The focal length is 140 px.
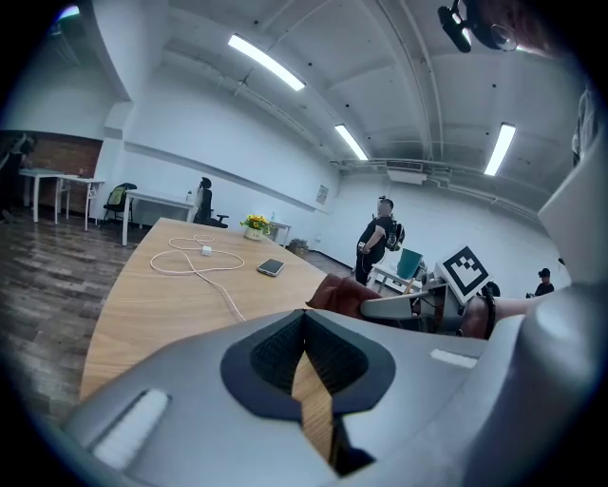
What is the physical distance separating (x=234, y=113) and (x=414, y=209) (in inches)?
186.94

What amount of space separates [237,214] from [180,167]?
1486 mm

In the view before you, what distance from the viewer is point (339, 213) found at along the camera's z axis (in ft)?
15.424

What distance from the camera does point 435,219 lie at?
9.148 ft

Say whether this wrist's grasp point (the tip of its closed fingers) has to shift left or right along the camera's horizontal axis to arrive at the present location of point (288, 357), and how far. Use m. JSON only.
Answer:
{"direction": "left", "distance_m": 0.018}

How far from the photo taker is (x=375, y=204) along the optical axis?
3.897 m

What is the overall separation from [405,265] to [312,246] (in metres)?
3.752

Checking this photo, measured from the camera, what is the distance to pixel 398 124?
2.083 metres

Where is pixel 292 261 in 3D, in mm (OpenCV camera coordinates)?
(-62, 110, 780)

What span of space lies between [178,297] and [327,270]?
3.329 m

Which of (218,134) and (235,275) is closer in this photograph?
(235,275)

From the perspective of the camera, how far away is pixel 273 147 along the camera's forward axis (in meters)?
2.991

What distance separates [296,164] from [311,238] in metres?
2.352

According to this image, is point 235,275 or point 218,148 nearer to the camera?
point 235,275

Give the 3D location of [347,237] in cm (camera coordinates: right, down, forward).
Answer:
(137.0, -11.8, 437.7)

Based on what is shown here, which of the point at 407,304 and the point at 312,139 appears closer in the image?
the point at 407,304

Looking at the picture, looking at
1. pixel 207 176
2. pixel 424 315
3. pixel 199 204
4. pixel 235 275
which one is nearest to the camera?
pixel 424 315

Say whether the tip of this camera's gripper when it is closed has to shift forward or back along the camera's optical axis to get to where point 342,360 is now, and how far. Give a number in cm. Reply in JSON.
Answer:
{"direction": "back", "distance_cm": 4.3}

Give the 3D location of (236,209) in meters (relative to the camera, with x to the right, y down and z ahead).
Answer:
(-1.493, -0.697, 2.981)

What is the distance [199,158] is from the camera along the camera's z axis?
212.0cm

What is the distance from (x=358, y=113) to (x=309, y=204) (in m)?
2.670

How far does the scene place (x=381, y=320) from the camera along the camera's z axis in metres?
0.175

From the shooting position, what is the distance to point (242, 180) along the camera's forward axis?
2863 millimetres

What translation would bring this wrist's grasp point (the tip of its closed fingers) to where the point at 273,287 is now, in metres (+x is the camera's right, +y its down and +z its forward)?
(-0.105, 0.097, 0.334)

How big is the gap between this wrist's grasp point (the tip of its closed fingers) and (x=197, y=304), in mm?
284

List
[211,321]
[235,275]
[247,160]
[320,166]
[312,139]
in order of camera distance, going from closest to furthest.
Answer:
[211,321] < [235,275] < [247,160] < [312,139] < [320,166]

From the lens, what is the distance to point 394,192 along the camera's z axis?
3.560 m
